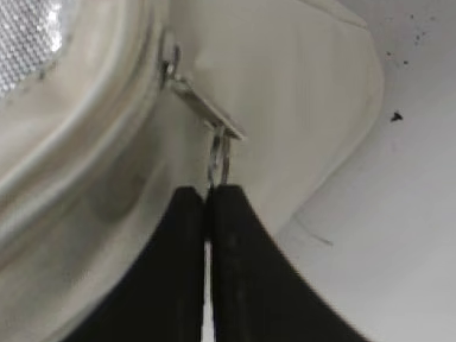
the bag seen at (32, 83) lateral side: left
